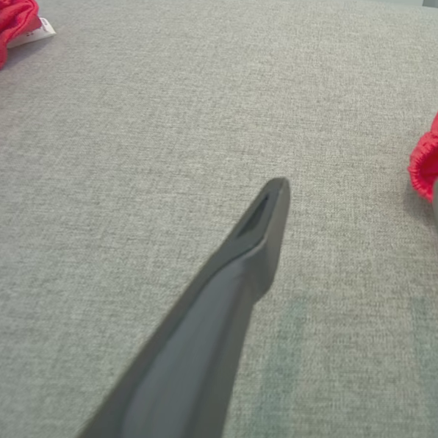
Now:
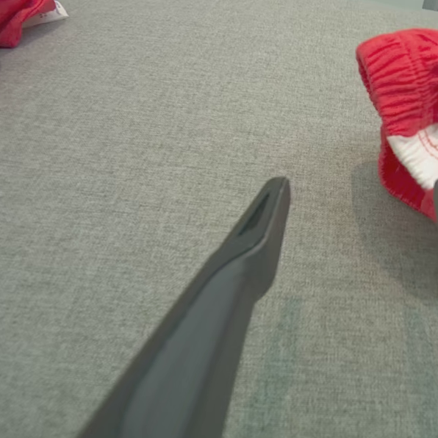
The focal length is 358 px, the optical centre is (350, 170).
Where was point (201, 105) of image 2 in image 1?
[192, 124]
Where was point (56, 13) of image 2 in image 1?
[43, 31]
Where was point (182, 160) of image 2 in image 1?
[172, 186]
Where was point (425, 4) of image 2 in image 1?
[425, 2]
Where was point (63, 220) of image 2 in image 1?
[47, 259]
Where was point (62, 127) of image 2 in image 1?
[46, 155]
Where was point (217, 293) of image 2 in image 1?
on the gripper
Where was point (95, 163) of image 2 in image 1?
[81, 193]
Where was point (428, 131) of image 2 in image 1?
moved
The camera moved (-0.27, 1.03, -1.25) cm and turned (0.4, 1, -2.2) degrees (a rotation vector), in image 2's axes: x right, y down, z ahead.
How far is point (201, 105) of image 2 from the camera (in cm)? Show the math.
In image 1: (192, 124)
Lens distortion: small
With the camera's turn undone = (192, 124) rotated by (-0.4, -1, 2.2) degrees = (186, 120)
Parallax in x = 186 - 201 = -15 px
Pixels from centre = 186 - 350 = -164 px
Depth = (focal length * move right - pixels from centre * move ahead) / parallax = (358 * (-0.27) - (-164) * (-1.25)) / (-15) = (-96.66 - 205) / (-15) = -301.66 / (-15) = 20.1 cm
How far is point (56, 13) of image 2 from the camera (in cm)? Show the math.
In image 1: (43, 31)
Lens distortion: too large to triangulate
Depth ~ 25.8 cm
